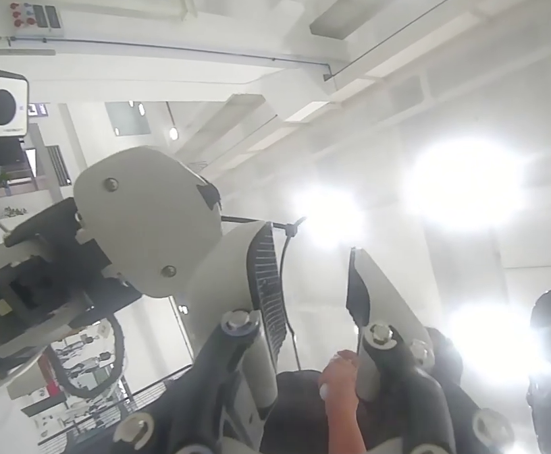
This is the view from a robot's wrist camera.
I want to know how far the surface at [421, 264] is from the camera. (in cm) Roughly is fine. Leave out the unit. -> 643
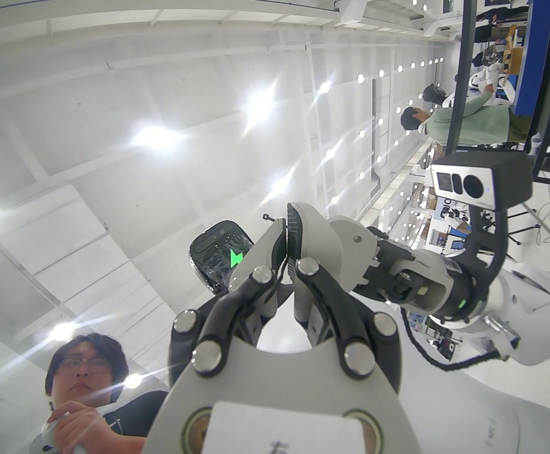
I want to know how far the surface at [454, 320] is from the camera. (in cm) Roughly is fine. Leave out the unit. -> 18
